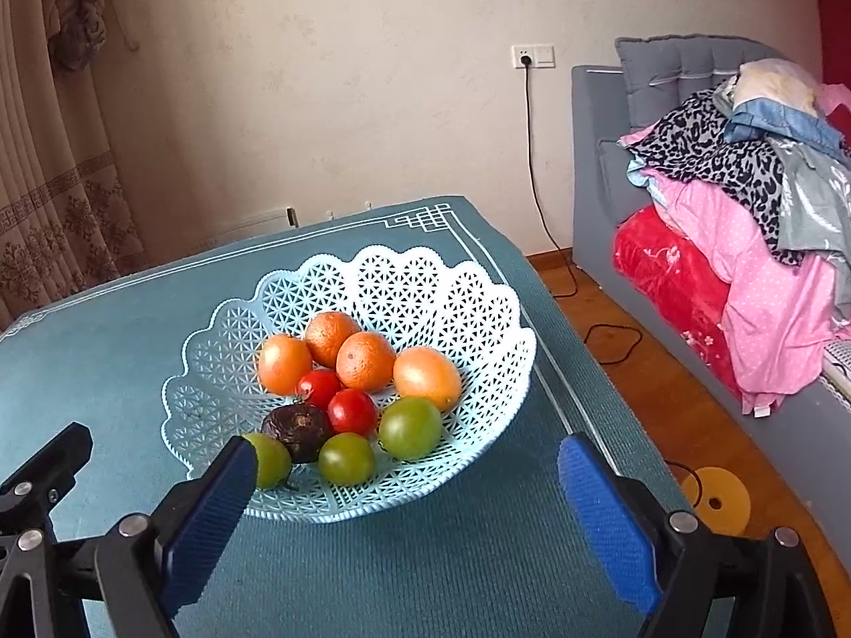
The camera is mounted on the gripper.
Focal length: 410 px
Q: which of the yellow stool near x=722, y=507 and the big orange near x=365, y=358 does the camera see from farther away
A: the yellow stool
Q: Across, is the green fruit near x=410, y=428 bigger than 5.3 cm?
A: no
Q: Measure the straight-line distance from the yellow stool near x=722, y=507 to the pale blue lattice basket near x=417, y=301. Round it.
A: approximately 88 cm
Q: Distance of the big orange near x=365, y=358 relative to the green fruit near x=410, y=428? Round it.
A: approximately 6 cm
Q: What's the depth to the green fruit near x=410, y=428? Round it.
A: approximately 21 cm
